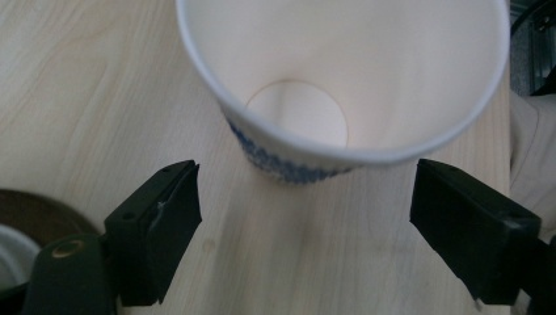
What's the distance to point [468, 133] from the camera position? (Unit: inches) 6.5 in
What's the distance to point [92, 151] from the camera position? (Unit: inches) 5.5 in
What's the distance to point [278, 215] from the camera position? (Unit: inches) 5.5 in
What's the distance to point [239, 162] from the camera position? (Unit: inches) 5.7 in
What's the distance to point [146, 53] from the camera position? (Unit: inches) 6.2 in
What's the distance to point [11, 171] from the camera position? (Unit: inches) 5.2 in
